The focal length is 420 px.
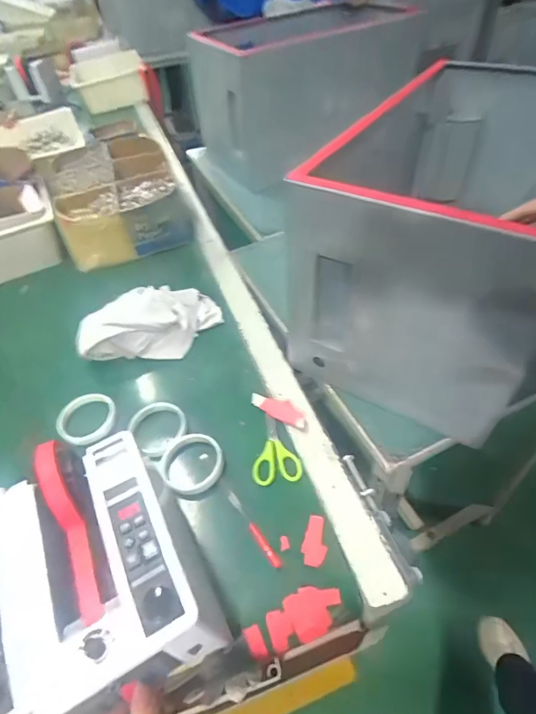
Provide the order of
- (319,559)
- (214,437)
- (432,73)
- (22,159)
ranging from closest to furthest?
(319,559) → (214,437) → (432,73) → (22,159)

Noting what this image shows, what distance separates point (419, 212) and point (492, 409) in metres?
0.27

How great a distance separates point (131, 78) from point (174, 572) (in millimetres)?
2008

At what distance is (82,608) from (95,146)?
1158 mm

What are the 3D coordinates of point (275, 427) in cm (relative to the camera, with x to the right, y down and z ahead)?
(1.1, 10.3, 60.4)

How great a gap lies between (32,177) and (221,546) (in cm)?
96.9

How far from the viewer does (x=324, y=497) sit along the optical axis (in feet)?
1.74

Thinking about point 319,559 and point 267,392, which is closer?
point 319,559

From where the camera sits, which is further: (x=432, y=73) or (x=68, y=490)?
(x=432, y=73)

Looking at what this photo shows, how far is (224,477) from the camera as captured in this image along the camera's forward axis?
0.56 metres

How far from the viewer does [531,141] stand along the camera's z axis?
90.8cm

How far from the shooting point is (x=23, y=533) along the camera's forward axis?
38.9 centimetres

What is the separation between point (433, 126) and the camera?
77.1 centimetres

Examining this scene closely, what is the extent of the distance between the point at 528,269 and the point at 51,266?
2.989 ft

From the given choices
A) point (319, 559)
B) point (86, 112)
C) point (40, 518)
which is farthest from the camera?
point (86, 112)

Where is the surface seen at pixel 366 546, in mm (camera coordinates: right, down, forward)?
(114, 218, 478)

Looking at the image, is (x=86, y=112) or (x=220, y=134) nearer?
(x=220, y=134)

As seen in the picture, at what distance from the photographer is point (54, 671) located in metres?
0.32

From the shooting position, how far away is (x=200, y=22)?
213.3 cm

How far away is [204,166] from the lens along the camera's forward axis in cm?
131.5

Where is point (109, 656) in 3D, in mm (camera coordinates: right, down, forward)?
(-122, 232, 322)

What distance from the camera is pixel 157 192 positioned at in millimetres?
934

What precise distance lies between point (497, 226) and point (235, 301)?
49.6 centimetres
